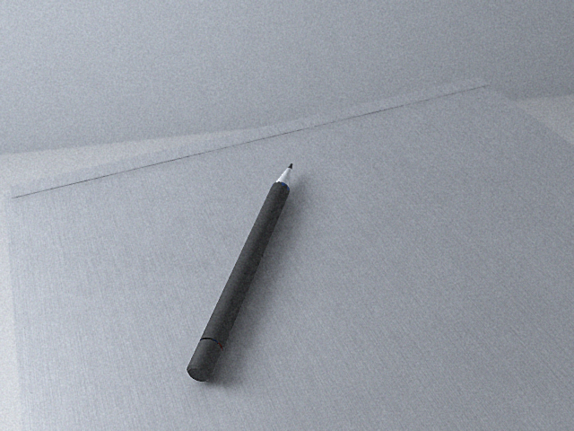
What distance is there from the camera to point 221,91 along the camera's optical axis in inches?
107.03

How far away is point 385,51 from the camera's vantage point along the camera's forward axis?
272.6 cm

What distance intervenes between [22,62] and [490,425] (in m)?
2.64

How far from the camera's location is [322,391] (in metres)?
0.23

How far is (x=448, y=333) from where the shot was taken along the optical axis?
24.5cm

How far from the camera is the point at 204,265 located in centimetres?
27.8

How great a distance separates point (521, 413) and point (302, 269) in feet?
0.34

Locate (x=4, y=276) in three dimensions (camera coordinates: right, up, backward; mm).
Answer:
(-984, -211, -2154)

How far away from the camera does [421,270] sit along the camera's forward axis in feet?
0.89

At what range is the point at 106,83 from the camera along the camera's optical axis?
260.9cm

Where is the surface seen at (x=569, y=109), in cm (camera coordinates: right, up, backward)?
(134.4, 50.5, -293.2)

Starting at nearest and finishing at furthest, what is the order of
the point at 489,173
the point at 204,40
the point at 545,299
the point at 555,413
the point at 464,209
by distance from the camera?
the point at 555,413, the point at 545,299, the point at 464,209, the point at 489,173, the point at 204,40

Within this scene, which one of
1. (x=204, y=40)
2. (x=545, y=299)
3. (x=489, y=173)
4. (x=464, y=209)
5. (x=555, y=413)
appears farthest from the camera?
(x=204, y=40)

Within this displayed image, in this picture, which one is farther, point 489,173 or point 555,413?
point 489,173

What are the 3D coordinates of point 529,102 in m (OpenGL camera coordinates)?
(1.174, 0.544, -2.986)

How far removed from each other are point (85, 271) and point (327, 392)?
124mm

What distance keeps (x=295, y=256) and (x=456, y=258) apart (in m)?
0.07

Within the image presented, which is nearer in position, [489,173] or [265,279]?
[265,279]

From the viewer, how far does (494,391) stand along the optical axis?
224 millimetres

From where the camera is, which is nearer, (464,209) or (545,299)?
(545,299)

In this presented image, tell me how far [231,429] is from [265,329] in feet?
0.15

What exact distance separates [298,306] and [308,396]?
0.143ft

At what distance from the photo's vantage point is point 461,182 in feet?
1.05
